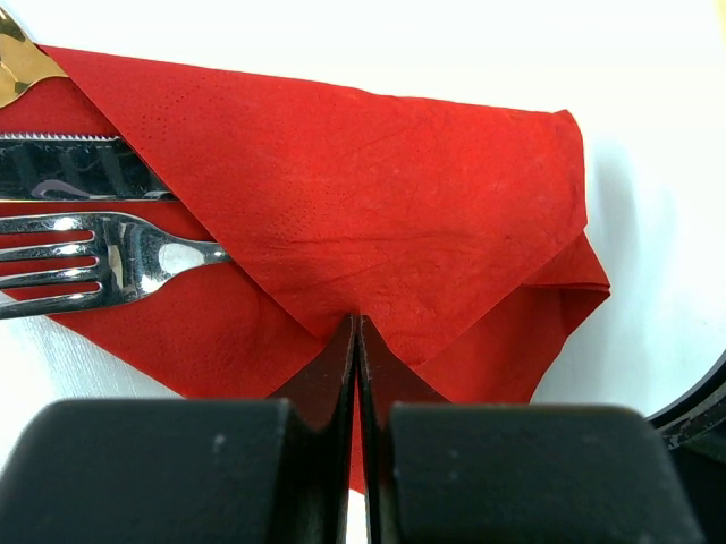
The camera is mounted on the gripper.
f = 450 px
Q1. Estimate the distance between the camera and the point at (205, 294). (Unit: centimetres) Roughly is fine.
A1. Around 13 cm.

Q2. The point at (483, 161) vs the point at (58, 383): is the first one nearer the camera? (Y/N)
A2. N.

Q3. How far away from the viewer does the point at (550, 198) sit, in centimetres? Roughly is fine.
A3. Around 16 cm.

